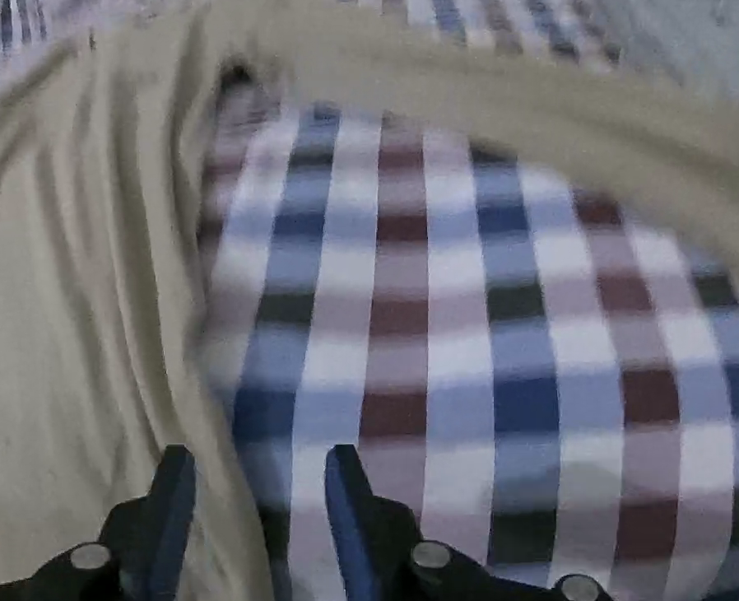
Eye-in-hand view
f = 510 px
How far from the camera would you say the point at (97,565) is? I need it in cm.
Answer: 6.4 centimeters
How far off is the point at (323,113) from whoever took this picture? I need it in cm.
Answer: 33.1 centimeters
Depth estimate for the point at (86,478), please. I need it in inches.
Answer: 7.6 inches
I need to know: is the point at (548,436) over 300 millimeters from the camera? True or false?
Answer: false
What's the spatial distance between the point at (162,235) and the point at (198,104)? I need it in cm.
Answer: 16.1 centimeters
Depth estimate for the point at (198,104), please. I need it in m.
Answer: 0.369 meters
